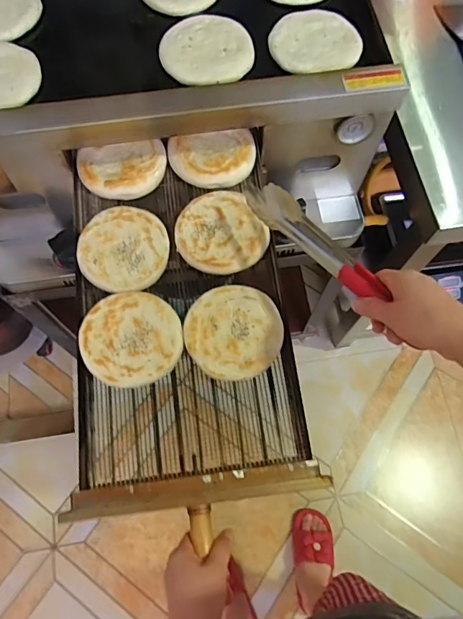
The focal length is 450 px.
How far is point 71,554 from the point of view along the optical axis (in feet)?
3.93

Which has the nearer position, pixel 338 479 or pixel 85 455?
pixel 85 455

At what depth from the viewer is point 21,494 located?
4.084ft

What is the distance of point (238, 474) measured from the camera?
0.50 m

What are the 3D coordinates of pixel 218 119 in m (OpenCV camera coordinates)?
(-0.017, -0.253, 0.605)

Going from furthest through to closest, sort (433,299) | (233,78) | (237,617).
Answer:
(237,617) → (233,78) → (433,299)

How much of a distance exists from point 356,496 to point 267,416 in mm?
843

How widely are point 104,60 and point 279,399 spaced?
1.799 ft

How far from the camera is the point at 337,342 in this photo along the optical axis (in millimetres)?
1390

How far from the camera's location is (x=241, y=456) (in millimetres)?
563

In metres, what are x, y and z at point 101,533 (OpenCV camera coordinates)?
(-0.353, 0.606, 1.218)

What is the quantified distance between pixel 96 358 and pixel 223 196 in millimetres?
283

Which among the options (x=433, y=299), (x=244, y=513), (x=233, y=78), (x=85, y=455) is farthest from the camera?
(x=244, y=513)

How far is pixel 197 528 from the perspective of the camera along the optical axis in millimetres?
503

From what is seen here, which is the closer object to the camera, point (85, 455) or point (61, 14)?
point (85, 455)

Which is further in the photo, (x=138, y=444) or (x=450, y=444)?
(x=450, y=444)

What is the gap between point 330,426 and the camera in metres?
1.32

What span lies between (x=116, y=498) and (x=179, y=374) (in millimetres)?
168

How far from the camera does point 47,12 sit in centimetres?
67.8

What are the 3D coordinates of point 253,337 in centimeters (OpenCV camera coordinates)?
(2.8, 3.6, 58.4)

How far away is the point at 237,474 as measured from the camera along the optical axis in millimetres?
498

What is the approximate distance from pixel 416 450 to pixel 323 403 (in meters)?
0.30

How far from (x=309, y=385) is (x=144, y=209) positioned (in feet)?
2.85
